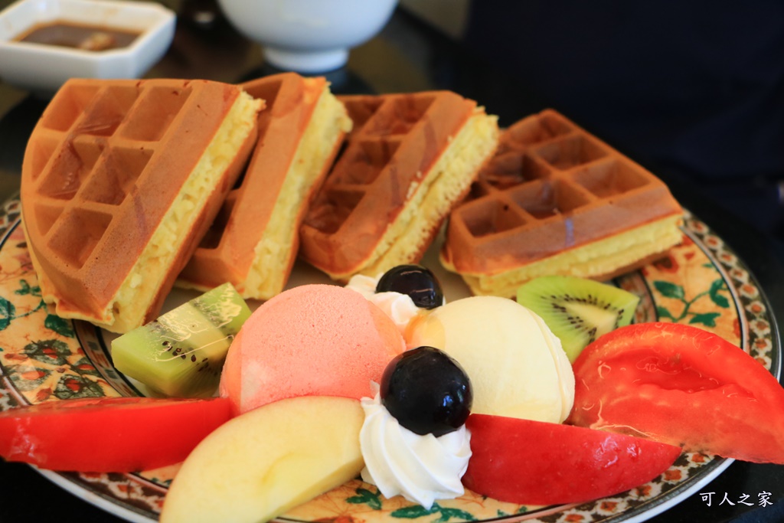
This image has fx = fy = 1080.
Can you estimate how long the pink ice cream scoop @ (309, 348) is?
5.3 cm
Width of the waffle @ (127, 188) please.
9.4 cm
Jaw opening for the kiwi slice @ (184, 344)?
2.9 cm
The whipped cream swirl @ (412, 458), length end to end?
3.2 cm
